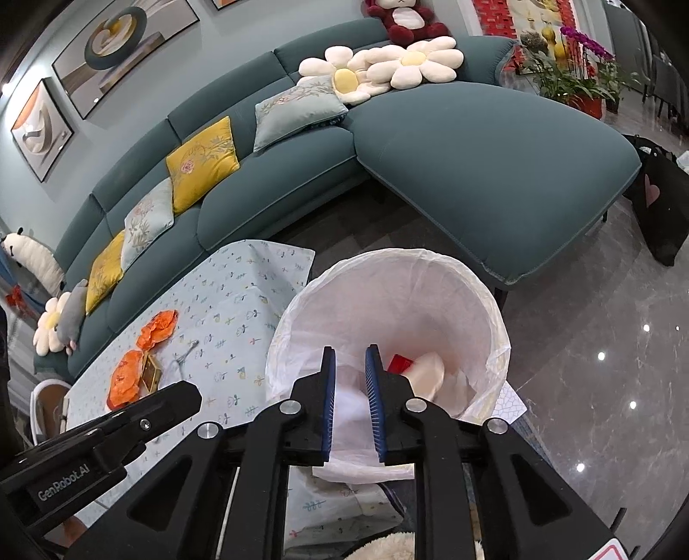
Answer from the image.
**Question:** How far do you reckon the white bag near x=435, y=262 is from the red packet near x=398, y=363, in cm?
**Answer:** 21 cm

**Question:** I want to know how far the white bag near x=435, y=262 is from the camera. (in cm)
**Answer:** 28 cm

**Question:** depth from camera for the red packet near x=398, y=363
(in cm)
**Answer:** 43 cm

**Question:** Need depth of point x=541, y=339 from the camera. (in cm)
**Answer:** 57 cm

